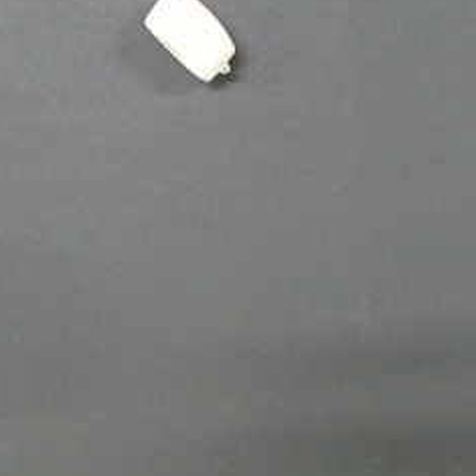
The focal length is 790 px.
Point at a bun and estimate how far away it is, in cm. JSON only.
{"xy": [193, 35], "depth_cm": 53.5}
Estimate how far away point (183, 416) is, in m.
0.638
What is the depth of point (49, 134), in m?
0.588
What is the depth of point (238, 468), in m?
0.648
